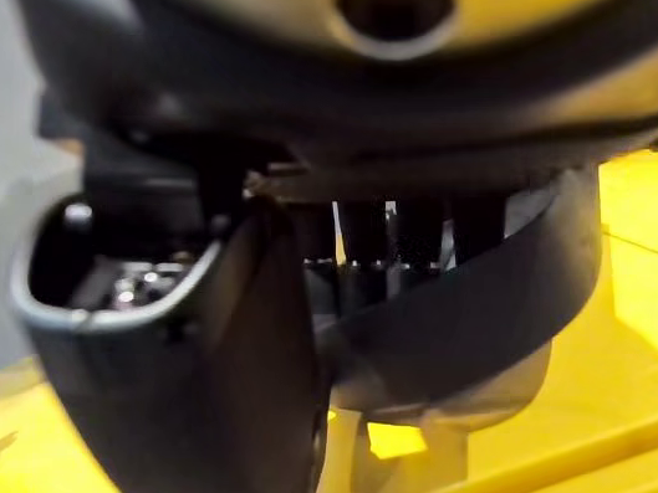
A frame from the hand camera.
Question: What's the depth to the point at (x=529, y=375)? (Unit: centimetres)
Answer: 10.4 cm

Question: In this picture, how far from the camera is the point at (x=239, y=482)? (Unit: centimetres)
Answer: 6.0 cm

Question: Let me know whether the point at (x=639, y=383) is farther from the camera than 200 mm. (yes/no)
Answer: no

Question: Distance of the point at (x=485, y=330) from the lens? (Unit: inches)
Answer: 3.2 in

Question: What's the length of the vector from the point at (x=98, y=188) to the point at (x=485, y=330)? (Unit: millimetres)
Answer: 77 mm

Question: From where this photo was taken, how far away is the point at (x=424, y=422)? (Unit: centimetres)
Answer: 10.5 cm

